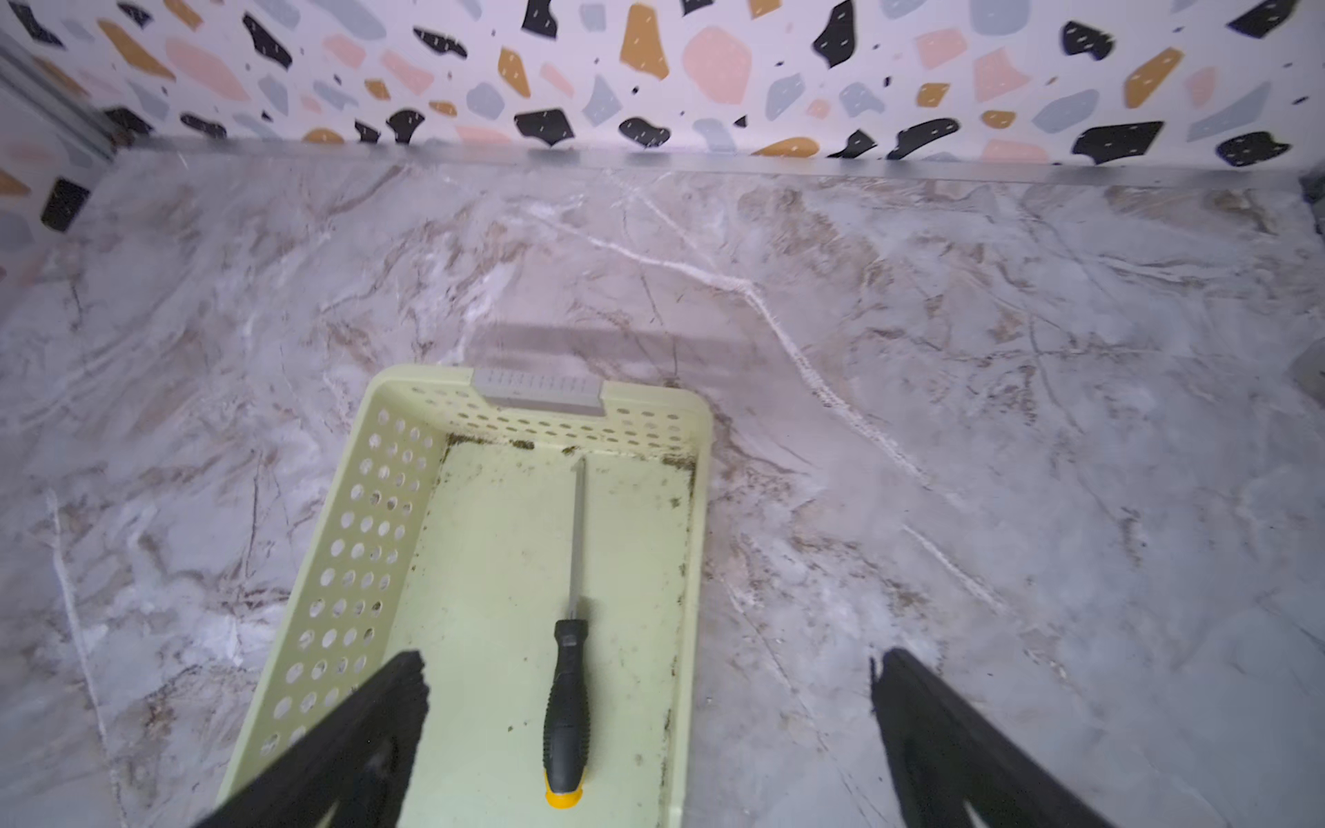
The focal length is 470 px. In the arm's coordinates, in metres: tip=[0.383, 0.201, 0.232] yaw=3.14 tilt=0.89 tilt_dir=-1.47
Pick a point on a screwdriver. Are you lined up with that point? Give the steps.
Screwdriver: pixel (571, 689)
Where the gripper would land if lowered straight down: (683, 647)
Gap right in the picture ~ -0.068 m
Gap up in the picture ~ -0.022 m
Picture right, in the arm's axes = (cos(yaw), sin(yaw)) = (cos(3.14), sin(3.14)) = (-1.000, 0.002)
Picture up, in the arm's axes = (-sin(yaw), cos(yaw)) = (-0.002, -1.000)
Move = gap right * picture right + gap up * picture up = -0.068 * (-1.000, 0.002) + (-0.022) * (-0.002, -1.000) = (0.068, 0.022) m
New position = tip + move = (0.383, 0.201) + (0.068, 0.022) = (0.451, 0.223) m
Distance to move = sqrt(0.068**2 + 0.022**2) = 0.071 m
Lined up (within 0.02 m)? 0.071 >= 0.02, so no
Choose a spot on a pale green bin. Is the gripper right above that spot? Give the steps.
Pale green bin: pixel (359, 544)
Where the gripper would land if lowered straight down: (683, 647)
Gap right in the picture ~ -0.192 m
Gap up in the picture ~ 0.052 m
Picture right, in the arm's axes = (cos(yaw), sin(yaw)) = (cos(3.14), sin(3.14)) = (-1.000, 0.002)
Picture up, in the arm's axes = (-sin(yaw), cos(yaw)) = (-0.002, -1.000)
Move = gap right * picture right + gap up * picture up = -0.192 * (-1.000, 0.002) + 0.052 * (-0.002, -1.000) = (0.192, -0.052) m
New position = tip + move = (0.383, 0.201) + (0.192, -0.052) = (0.575, 0.149) m
Distance to move = sqrt(0.192**2 + (-0.052)**2) = 0.199 m
Lined up (within 0.02 m)? 0.199 >= 0.02, so no
